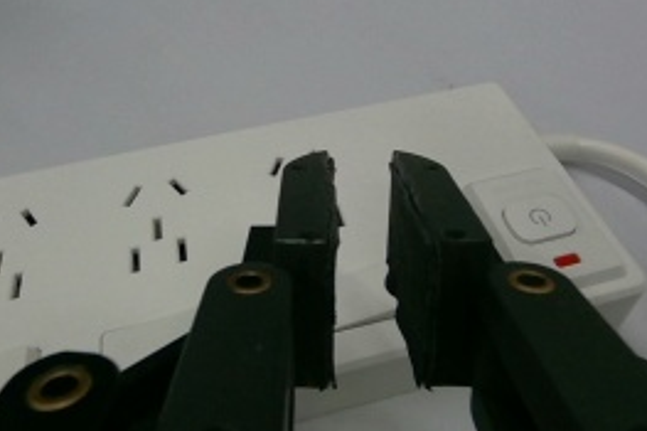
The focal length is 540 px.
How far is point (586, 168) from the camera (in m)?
0.19
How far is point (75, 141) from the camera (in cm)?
21.1
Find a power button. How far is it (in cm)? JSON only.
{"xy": [542, 217], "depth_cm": 14.4}
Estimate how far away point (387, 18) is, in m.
0.26
